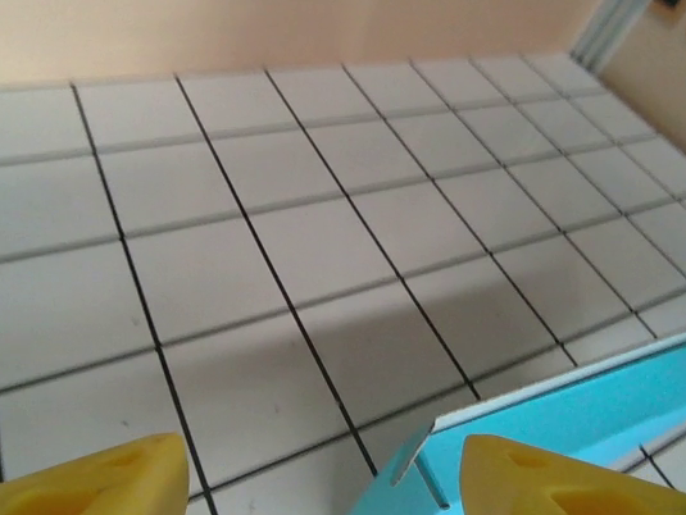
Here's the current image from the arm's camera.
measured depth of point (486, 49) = 711 millimetres
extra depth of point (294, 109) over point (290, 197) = 85 millimetres
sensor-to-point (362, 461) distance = 318 millimetres
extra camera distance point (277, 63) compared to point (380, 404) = 220 millimetres
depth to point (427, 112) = 597 millimetres
